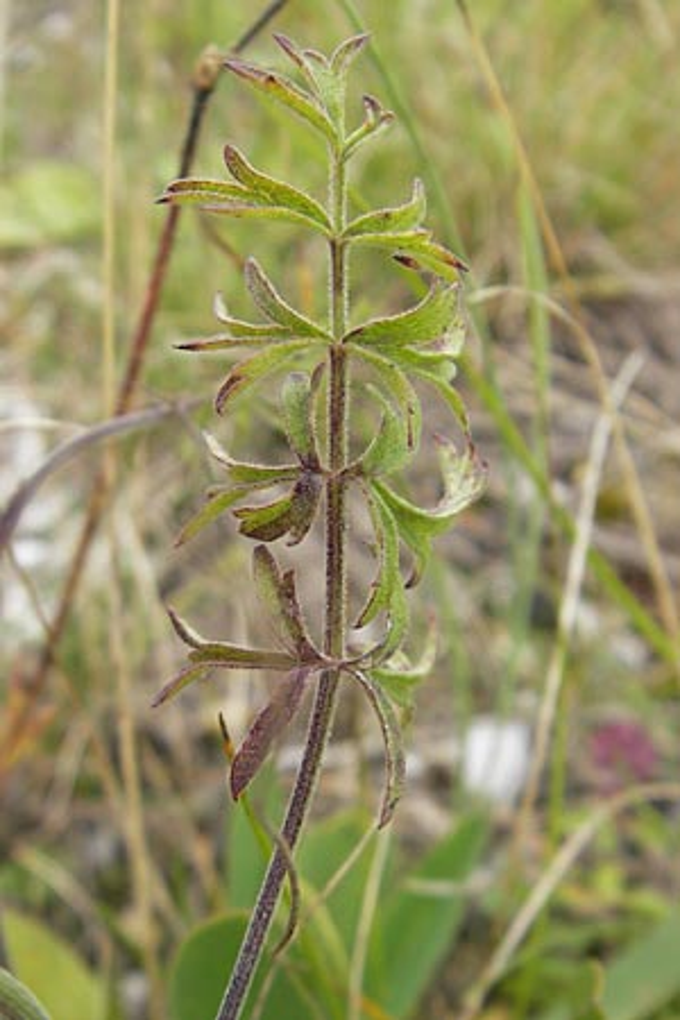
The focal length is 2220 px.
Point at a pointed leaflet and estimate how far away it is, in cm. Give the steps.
Pixel: (386, 583)
Edge pixels: (370, 488), (388, 656)
Span in the image = sqrt((388 - 370)**2 + (656 - 488)**2) = 169 px
Physical span ~ 1.2 cm
Depth = focal length * physical span / span in the image = 2220 * 1.2 / 169 = 15.8 cm
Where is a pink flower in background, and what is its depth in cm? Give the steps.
Pixel: (622, 755)
Edge pixels: (615, 724), (626, 785)
Span in the image = sqrt((626 - 615)**2 + (785 - 724)**2) = 62 px
Physical span ~ 1.1 cm
Depth = focal length * physical span / span in the image = 2220 * 1.1 / 62 = 39.4 cm
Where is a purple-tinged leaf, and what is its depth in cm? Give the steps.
Pixel: (391, 744)
Edge pixels: (368, 674), (391, 819)
Span in the image = sqrt((391 - 368)**2 + (819 - 674)**2) = 147 px
Physical span ~ 1.1 cm
Depth = focal length * physical span / span in the image = 2220 * 1.1 / 147 = 16.6 cm
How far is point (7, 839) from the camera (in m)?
0.363
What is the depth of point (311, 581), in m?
0.434
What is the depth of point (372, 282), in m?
0.490
